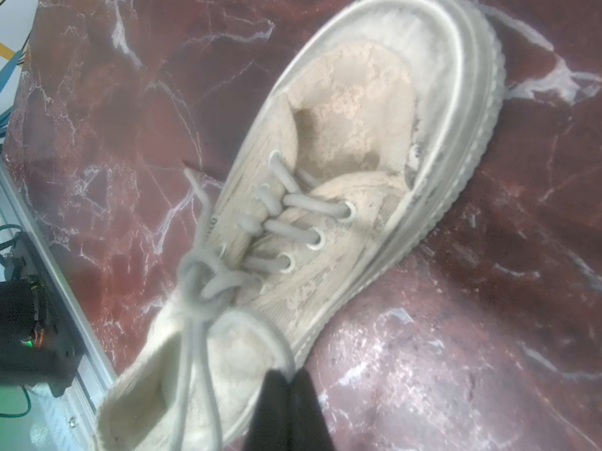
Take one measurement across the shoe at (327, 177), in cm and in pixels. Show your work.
True size ≈ 23.2 cm
Opposite edges: (93, 449), (474, 8)
Apparent size = √((474 - 93)² + (449 - 8)²) = 583 px
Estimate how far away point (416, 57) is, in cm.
11.1
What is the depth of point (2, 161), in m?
0.482
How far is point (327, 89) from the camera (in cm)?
13.7
